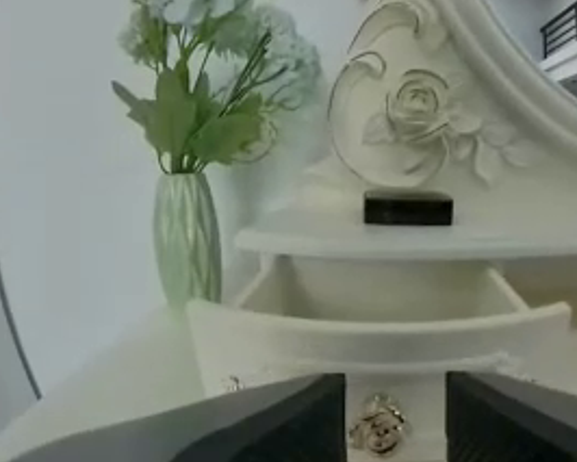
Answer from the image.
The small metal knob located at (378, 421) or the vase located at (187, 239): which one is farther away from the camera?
The more distant is the vase.
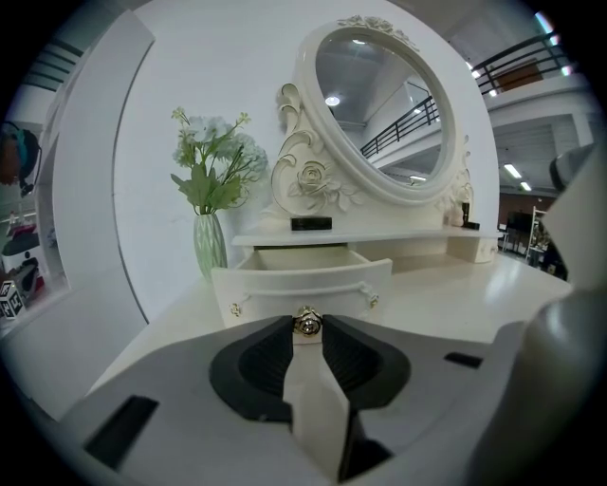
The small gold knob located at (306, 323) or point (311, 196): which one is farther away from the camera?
The more distant is point (311, 196).
